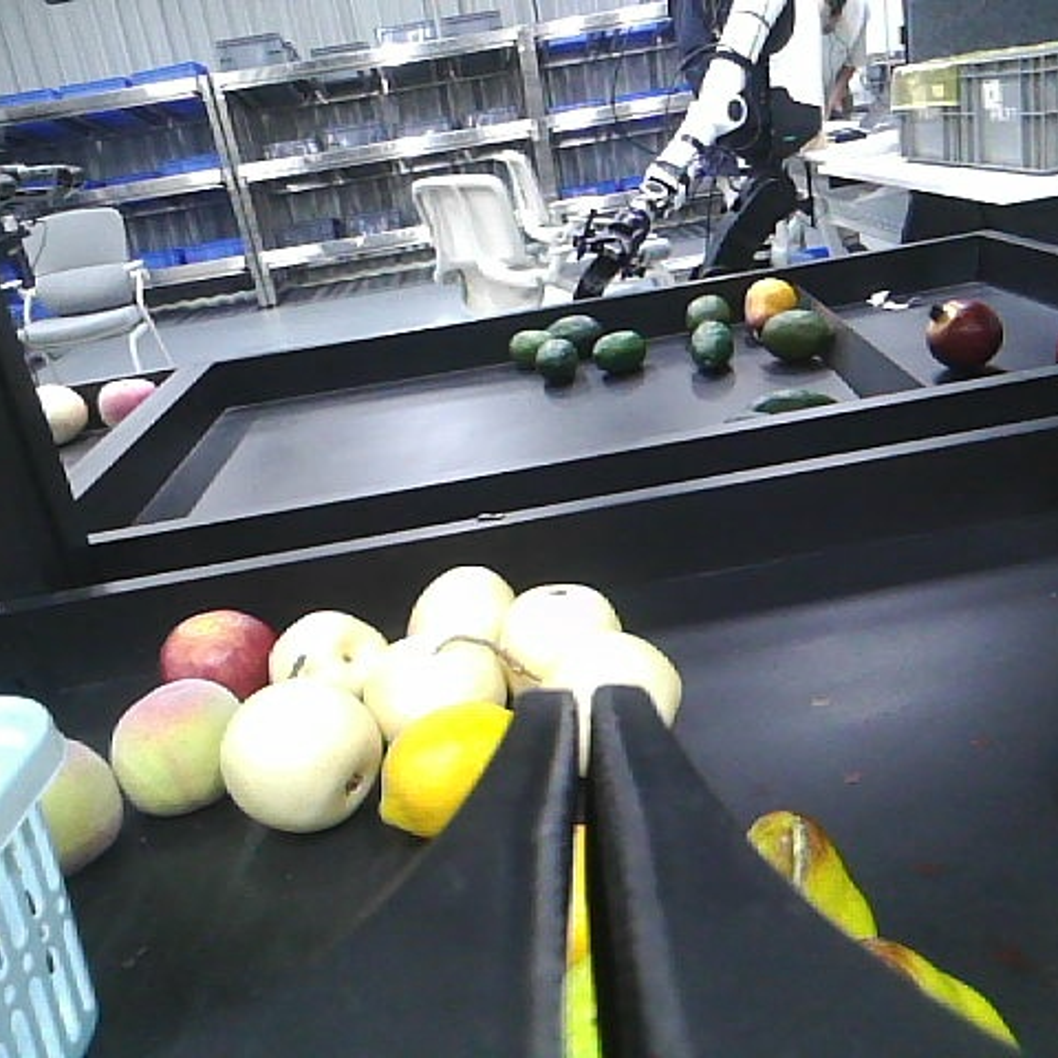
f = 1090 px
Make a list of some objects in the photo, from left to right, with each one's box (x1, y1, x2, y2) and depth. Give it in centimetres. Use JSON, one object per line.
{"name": "red apple", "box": [159, 608, 278, 699], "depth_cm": 72.6}
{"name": "yellow lemon", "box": [379, 701, 511, 838], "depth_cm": 57.3}
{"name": "green avocado", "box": [547, 313, 604, 359], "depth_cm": 153.9}
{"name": "green avocado", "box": [593, 331, 648, 375], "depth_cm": 143.5}
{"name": "green avocado", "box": [688, 320, 734, 375], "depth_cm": 138.4}
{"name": "green avocado", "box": [760, 309, 835, 364], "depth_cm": 135.0}
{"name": "red apple", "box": [926, 300, 1003, 370], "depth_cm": 119.5}

